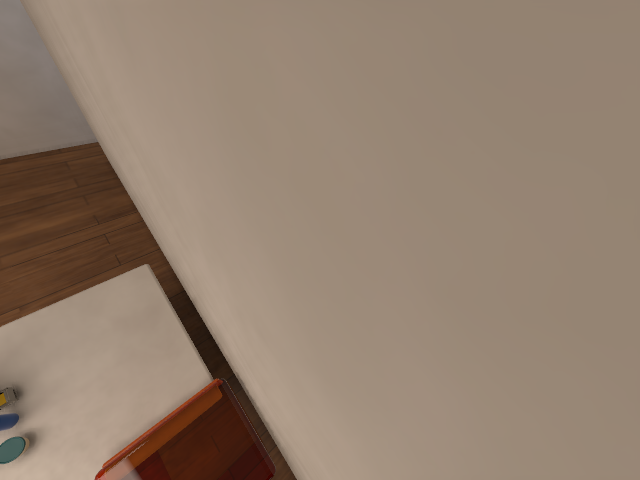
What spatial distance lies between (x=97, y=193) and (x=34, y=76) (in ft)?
3.451

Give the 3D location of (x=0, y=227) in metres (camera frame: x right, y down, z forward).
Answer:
(-2.826, -0.111, 2.152)

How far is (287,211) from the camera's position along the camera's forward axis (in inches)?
4.40

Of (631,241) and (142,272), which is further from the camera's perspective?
(142,272)

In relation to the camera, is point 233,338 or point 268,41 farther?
point 233,338

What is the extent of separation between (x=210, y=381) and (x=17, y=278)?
1999 mm

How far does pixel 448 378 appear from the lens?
0.260 ft

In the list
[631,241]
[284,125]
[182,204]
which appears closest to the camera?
[631,241]

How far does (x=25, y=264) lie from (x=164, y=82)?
309.2 cm

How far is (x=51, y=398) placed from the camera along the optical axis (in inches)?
48.53

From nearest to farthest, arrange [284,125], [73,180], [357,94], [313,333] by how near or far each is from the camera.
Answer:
[357,94] < [284,125] < [313,333] < [73,180]

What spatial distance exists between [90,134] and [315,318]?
152.52 inches

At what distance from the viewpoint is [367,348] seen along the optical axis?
112mm

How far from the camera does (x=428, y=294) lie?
0.230 feet

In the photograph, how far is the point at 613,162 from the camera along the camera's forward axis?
3.4cm

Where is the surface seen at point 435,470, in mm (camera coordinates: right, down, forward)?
(54, 108, 114)

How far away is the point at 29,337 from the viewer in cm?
131.9

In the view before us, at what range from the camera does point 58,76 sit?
7.330 feet

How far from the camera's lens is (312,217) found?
9.8 centimetres

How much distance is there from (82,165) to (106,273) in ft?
4.468

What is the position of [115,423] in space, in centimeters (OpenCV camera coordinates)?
(-105.6, 94.7, 125.6)

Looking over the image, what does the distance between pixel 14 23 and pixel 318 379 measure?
3.380 m

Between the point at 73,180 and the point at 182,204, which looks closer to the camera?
the point at 182,204
